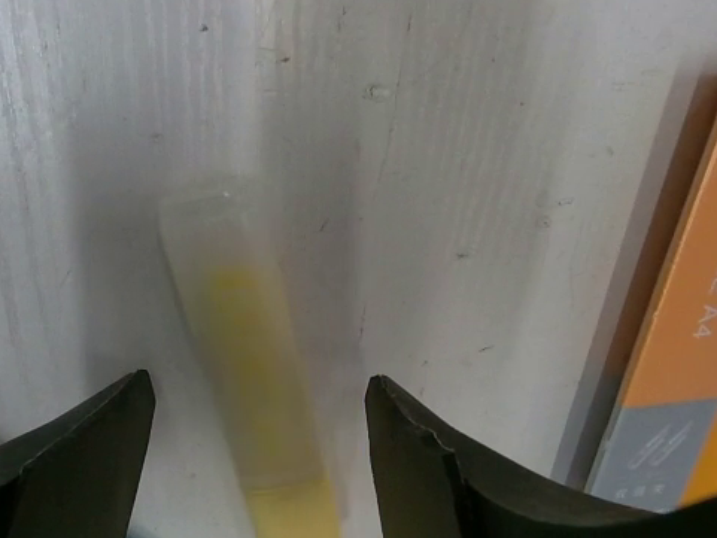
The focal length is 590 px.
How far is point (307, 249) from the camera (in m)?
0.141
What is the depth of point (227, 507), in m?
0.172
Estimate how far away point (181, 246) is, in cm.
13.4
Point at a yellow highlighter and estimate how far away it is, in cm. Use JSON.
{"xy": [224, 267], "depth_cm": 13.6}
